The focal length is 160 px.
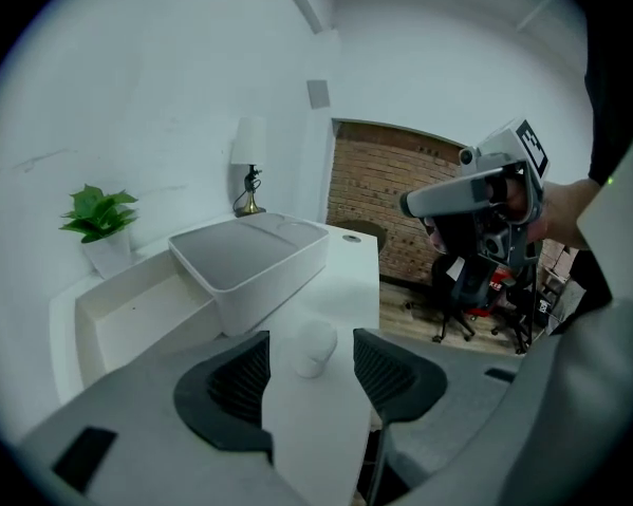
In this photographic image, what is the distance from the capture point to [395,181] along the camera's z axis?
48.48 inches

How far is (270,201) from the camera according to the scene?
0.91 m

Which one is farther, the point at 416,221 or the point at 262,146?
the point at 416,221

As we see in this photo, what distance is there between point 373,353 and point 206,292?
17.0 cm

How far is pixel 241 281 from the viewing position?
161mm

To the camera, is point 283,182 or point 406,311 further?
point 406,311

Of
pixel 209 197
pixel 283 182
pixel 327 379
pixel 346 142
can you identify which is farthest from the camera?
pixel 346 142

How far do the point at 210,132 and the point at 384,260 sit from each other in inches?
64.72

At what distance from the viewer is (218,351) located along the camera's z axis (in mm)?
59

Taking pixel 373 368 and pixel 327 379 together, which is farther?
pixel 327 379

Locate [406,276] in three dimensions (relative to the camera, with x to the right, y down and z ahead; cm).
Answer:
(95.6, 24.5, 156.4)

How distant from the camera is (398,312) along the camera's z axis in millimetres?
1320

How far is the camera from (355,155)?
49.03 inches

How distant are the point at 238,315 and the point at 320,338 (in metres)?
0.10

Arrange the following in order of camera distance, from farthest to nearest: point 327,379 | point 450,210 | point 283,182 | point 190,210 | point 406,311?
point 406,311, point 283,182, point 190,210, point 327,379, point 450,210

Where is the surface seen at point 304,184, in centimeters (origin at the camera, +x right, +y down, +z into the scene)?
(-9.4, -57.0, 125.8)

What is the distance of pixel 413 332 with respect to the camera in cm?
112.7

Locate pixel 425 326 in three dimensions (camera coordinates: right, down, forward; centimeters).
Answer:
(95.9, 64.5, 117.2)

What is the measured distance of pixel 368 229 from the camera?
113.1 cm

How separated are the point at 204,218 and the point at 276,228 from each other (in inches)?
15.83

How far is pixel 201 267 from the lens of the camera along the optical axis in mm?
167

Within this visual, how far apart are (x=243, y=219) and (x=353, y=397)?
0.37 m

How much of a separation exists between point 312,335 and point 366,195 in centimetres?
143.3
